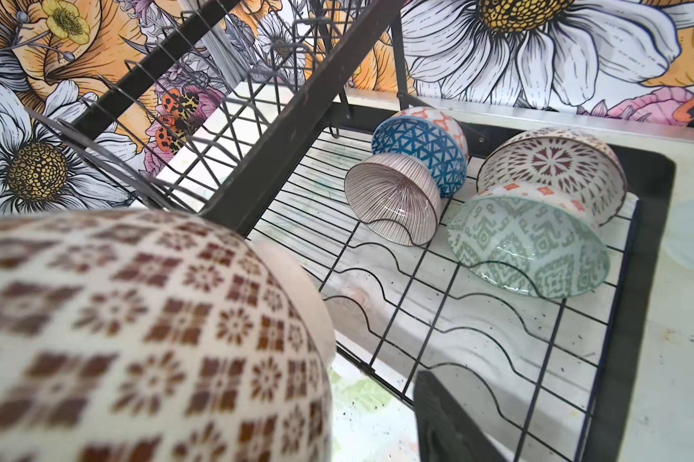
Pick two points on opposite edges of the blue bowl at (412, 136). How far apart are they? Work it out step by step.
Physical size ≈ 10.8 cm
Opposite edges: (380, 124), (465, 177)
Size in the image = √((465 - 380)² + (177 - 124)²) = 100 px
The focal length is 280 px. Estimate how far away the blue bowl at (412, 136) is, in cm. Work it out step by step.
Distance from the camera = focal length × physical size / size in the image = 280 × 10.8 / 100 = 30.2 cm
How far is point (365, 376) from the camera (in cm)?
29.6
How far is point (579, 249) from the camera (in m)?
0.240
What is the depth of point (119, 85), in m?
0.238
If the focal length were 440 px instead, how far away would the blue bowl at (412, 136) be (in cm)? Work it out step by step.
Distance from the camera = focal length × physical size / size in the image = 440 × 10.8 / 100 = 47.5 cm
